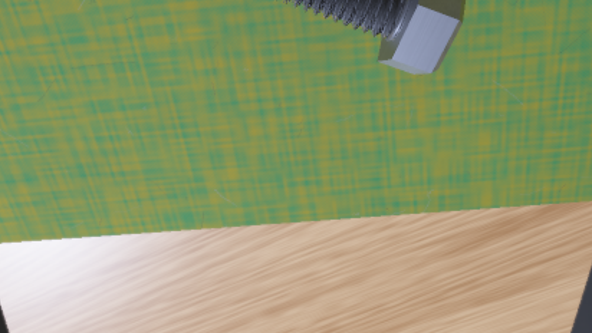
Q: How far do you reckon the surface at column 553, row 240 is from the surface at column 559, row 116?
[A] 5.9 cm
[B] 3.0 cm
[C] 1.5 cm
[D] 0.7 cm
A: [A]
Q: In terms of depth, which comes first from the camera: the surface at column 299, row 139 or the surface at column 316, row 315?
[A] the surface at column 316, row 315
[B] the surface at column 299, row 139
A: [B]
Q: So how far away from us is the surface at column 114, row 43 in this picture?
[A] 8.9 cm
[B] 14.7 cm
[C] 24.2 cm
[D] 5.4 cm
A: [C]
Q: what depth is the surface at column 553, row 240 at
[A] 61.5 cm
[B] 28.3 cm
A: [B]
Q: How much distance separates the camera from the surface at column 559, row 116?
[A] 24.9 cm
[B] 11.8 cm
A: [A]
